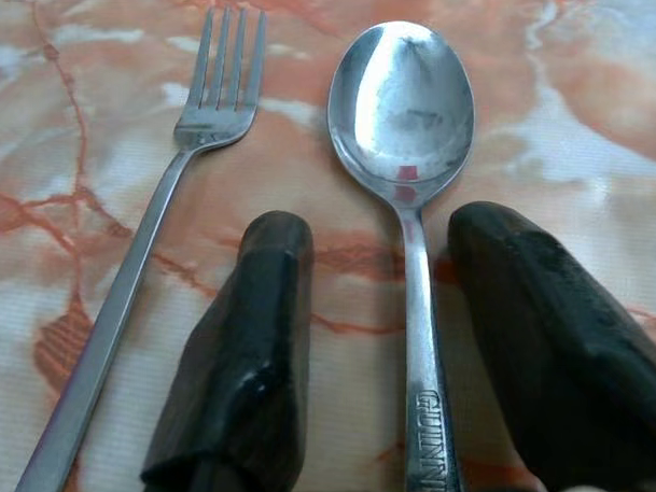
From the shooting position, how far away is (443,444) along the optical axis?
0.248ft

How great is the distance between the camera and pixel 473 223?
0.09 meters

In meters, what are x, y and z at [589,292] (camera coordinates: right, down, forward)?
(0.040, 0.007, 0.066)

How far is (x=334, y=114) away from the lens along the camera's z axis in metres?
0.11

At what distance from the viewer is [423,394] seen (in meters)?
0.08

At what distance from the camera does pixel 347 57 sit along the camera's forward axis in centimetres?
11.6

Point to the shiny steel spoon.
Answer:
(407,168)

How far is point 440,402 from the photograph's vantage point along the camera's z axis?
79mm

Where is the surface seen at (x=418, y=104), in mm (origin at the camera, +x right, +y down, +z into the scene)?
(25, -39, 118)

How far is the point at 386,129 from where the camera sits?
114 millimetres

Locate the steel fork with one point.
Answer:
(147, 243)

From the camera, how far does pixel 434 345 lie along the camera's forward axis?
84 mm
